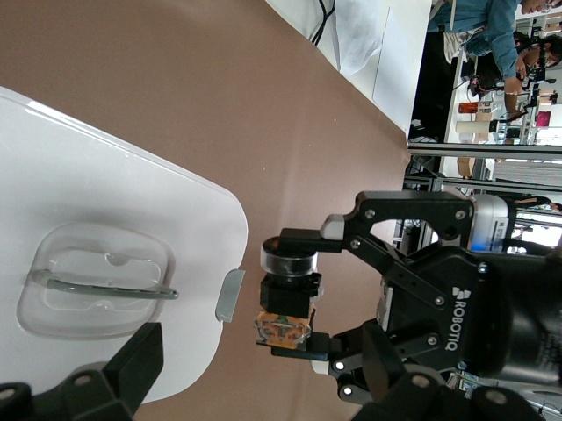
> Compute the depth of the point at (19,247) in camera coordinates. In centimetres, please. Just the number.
23.6
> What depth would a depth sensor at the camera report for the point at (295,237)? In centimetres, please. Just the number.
21.1
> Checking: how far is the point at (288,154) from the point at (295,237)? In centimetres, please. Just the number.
53.0
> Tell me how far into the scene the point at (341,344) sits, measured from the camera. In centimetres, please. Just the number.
22.2
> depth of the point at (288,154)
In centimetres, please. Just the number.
72.2
